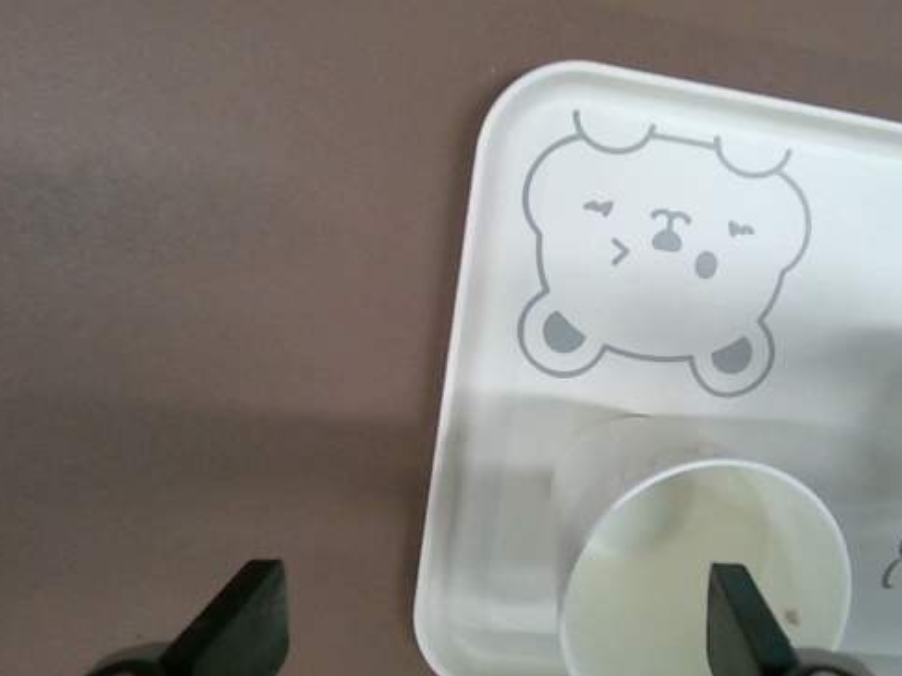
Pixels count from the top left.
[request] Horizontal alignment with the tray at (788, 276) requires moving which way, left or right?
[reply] Right
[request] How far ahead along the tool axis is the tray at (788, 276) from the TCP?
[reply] 10.0 cm
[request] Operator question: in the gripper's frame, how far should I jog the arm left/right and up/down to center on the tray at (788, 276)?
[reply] Right: 9.9 cm, up: 7.4 cm
